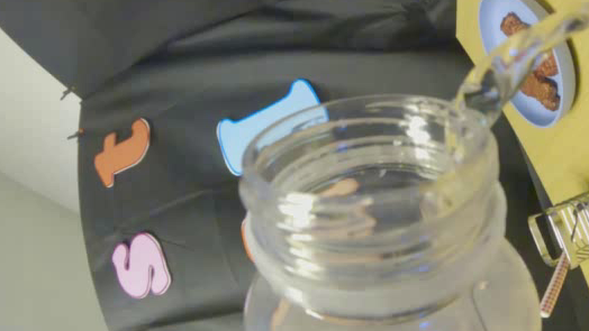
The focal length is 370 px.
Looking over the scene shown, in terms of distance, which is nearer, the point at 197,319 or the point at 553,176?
the point at 553,176

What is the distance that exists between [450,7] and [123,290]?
131.8cm

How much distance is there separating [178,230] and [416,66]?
0.768 metres

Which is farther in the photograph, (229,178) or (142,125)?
(142,125)

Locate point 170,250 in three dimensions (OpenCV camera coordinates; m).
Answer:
(-0.356, 0.253, 0.956)

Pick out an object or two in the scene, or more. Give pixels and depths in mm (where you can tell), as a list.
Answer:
- thin clear stream (581,11)
- clear bottle (390,295)
- metal grater (586,228): 271 mm

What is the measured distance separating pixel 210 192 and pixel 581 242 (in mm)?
832

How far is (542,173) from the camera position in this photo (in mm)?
457

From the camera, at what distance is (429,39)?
2.655 ft

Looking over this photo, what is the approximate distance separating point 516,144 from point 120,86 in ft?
4.166

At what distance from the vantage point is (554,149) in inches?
15.58

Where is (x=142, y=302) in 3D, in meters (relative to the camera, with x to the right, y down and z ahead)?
(-0.488, 0.438, 0.969)

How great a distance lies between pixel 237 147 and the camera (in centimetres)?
94.7

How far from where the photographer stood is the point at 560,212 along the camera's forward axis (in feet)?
0.972

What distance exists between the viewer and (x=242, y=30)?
1027 mm

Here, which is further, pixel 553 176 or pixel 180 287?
pixel 180 287

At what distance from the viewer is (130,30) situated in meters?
1.049

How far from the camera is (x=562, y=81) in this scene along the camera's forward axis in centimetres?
28.8
